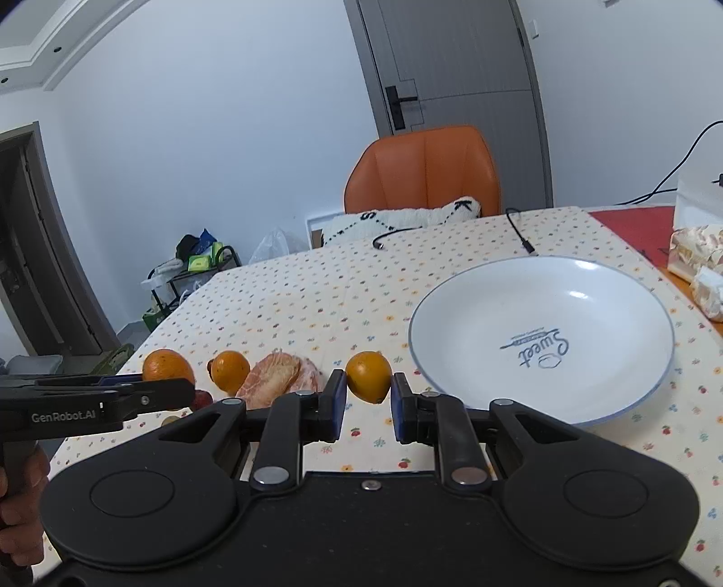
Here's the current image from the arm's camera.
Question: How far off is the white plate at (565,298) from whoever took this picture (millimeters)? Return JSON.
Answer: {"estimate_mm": 277}

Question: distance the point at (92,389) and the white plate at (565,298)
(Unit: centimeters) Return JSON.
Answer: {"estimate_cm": 35.5}

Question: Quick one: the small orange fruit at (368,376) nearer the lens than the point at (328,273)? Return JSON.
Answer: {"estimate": true}

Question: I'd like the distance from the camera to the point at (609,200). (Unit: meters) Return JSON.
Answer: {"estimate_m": 1.048}

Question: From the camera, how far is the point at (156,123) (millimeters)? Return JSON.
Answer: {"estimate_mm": 1587}

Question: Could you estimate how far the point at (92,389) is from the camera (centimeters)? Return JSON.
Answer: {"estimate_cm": 11.5}

